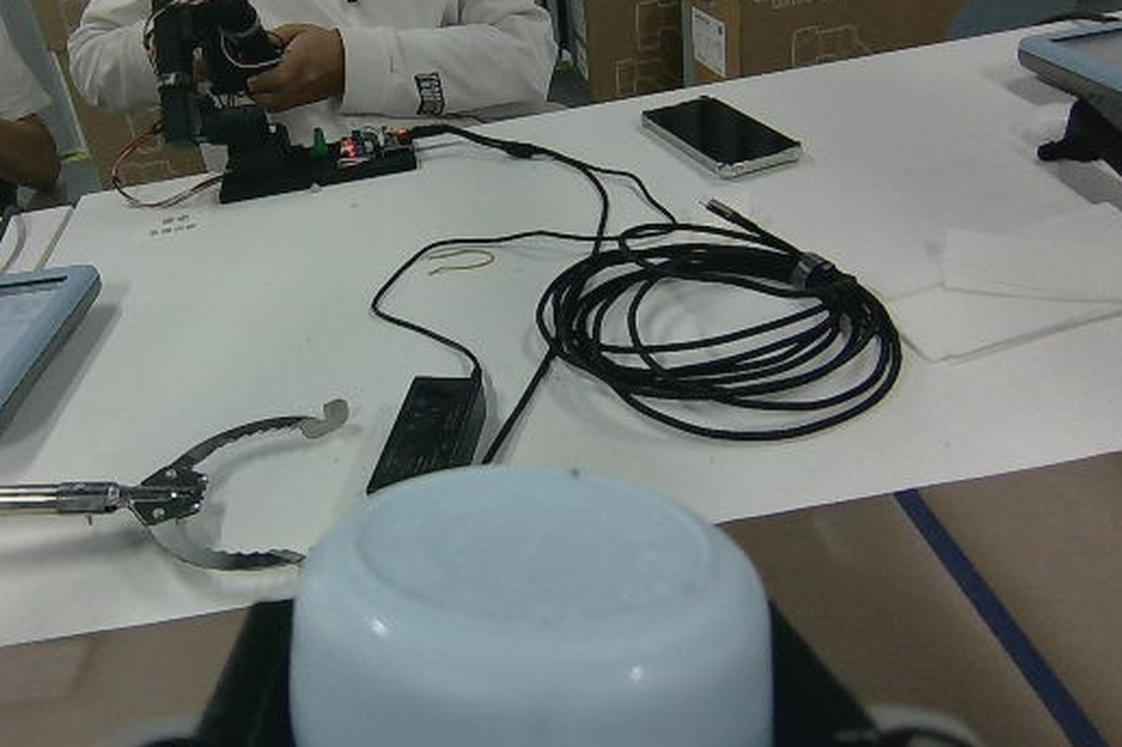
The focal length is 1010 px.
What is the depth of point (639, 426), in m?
0.612
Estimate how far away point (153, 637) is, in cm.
42.7
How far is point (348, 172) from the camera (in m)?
0.995
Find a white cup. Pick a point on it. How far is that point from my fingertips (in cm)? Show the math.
Where the fingertips would meet: pixel (510, 645), depth ≈ 16.0 cm
White cup: pixel (515, 635), depth ≈ 10.3 cm
Forward = object depth − fingertip depth = 10.3 − 16.0 = -5.7 cm
Right of the fingertips ≈ -0.4 cm
Down from the fingertips ≈ -2.2 cm
Straight-line distance = √(forward² + right² + down²) = √((-5.7)² + (-0.4)² + (-2.2)²) = 6.1 cm
